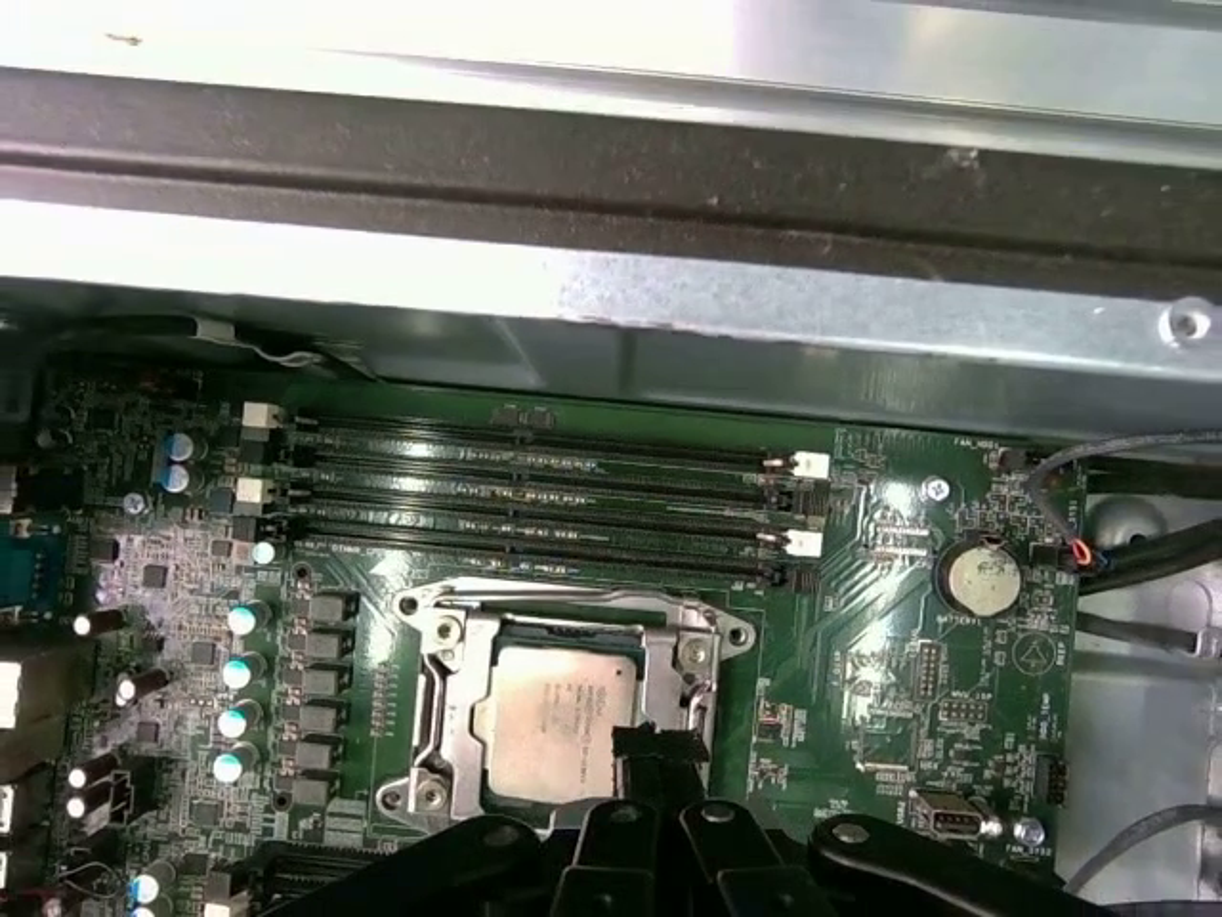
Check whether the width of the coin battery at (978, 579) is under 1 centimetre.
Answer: No
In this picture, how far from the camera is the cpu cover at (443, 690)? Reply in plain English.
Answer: The camera's distance to the cpu cover at (443, 690) comes out to 21.1 centimetres.
